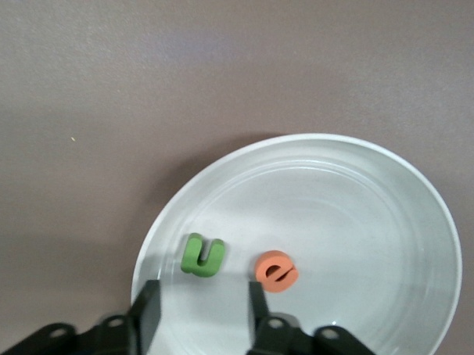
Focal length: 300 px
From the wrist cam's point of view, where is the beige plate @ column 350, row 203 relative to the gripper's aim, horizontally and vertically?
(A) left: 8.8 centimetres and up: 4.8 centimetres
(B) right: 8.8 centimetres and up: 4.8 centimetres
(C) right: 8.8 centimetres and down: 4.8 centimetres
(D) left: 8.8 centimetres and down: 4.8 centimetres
B
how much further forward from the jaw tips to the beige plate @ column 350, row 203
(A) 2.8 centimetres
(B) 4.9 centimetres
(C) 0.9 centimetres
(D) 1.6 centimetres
A
